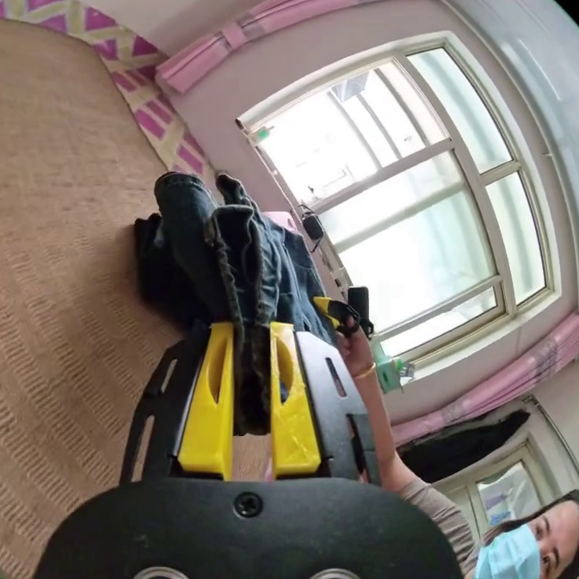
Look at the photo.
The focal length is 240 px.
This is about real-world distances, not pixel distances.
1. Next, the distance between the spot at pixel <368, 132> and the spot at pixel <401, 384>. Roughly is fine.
8 ft.
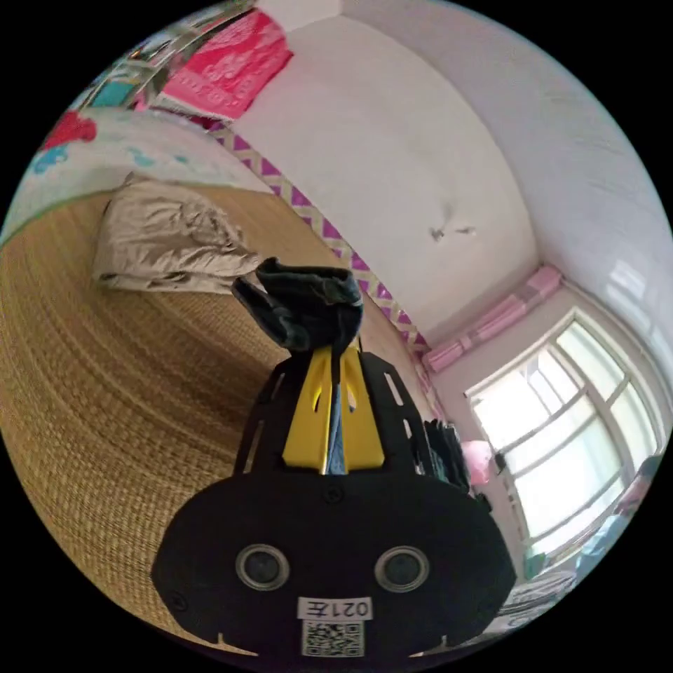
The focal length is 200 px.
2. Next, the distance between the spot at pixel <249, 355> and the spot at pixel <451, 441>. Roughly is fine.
5 ft.
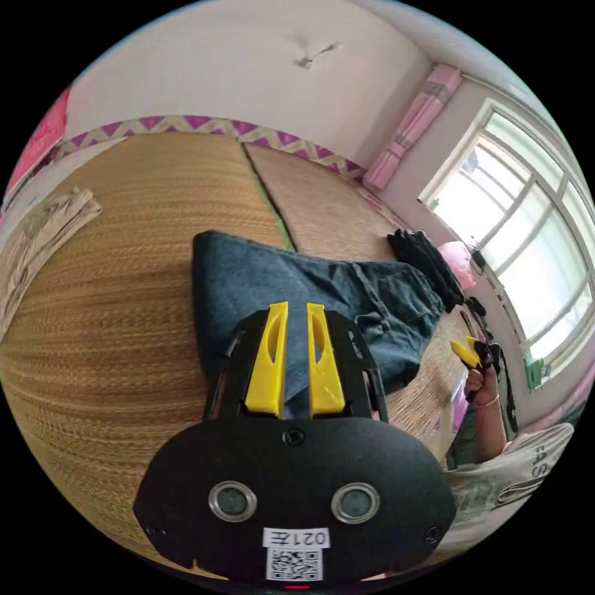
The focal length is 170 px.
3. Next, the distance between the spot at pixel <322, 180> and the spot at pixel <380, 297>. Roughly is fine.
5 ft.
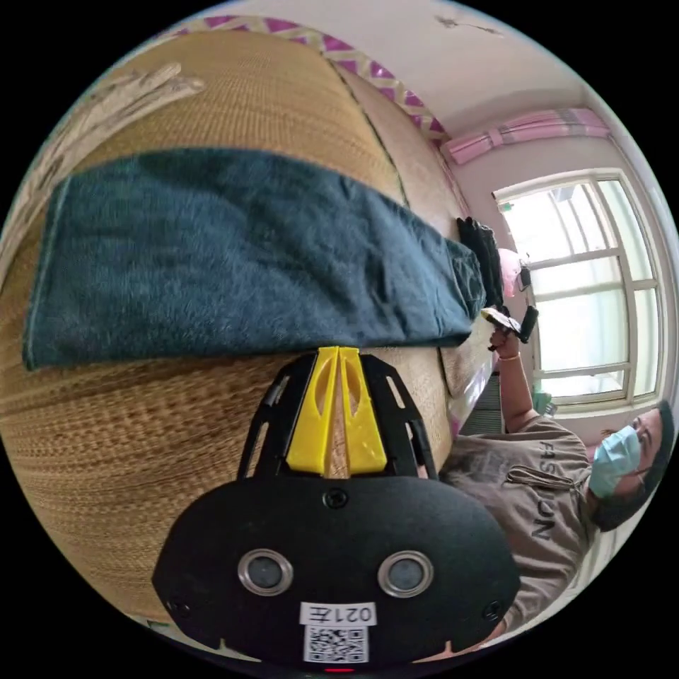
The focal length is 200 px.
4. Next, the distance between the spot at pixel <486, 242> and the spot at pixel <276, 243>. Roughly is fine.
5 ft.
